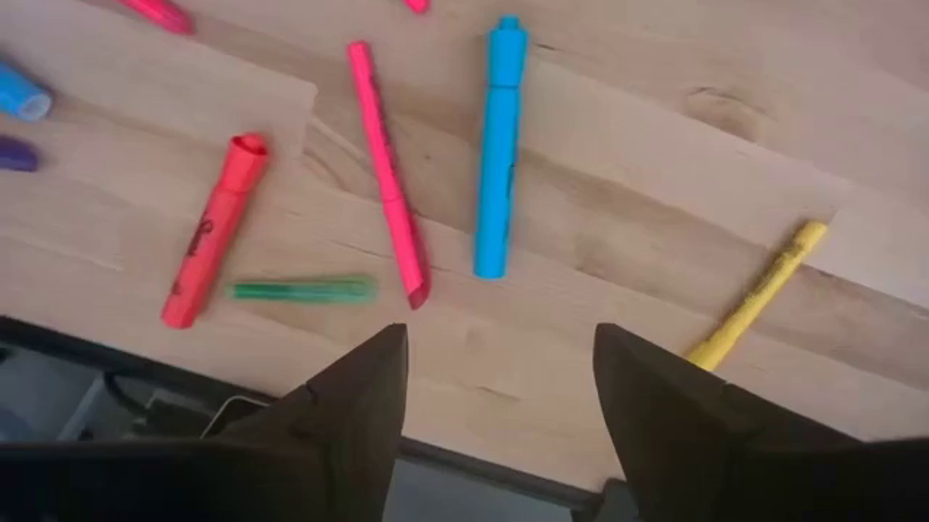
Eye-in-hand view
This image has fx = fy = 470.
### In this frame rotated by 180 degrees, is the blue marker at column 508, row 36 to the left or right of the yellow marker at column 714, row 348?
Right.

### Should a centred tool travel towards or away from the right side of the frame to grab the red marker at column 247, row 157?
Away from.

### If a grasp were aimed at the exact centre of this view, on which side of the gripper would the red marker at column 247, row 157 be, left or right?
Left.

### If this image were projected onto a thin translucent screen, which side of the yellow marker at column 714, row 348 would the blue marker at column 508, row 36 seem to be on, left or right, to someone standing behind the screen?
Right.

